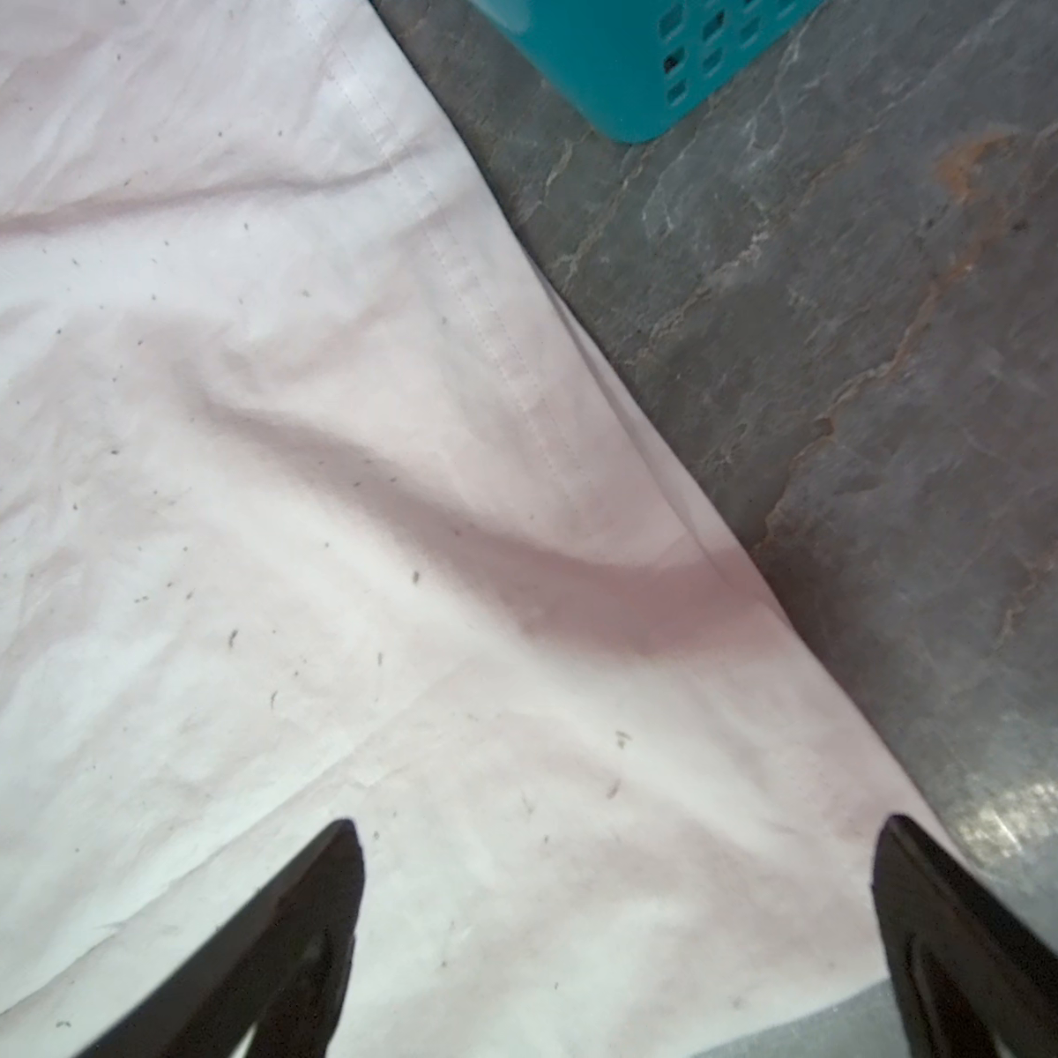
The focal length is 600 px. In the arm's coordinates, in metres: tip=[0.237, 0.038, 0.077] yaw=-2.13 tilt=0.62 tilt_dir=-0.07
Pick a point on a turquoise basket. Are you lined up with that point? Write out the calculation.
Turquoise basket: at (627, 64)
Going straight down, the gripper lands at: (683, 739)
Error right in the picture ≈ -0.004 m
Error up in the picture ≈ 0.147 m
Picture right, in the arm's axes = (cos(yaw), sin(yaw)) = (cos(-2.13), sin(-2.13)) = (-0.531, -0.848)
Picture up, in the arm's axes = (-sin(yaw), cos(yaw)) = (0.848, -0.531)
Move = error right * picture right + error up * picture up = -0.004 * (-0.531, -0.848) + 0.147 * (0.848, -0.531) = (0.127, -0.075) m
New position = tip + move = (0.237, 0.038) + (0.127, -0.075) = (0.364, -0.037) m
Length of the move = sqrt(0.127^2 + (-0.075)^2) = 0.147 m
Lined up (within 0.02 m)? 0.147 >= 0.02, so no
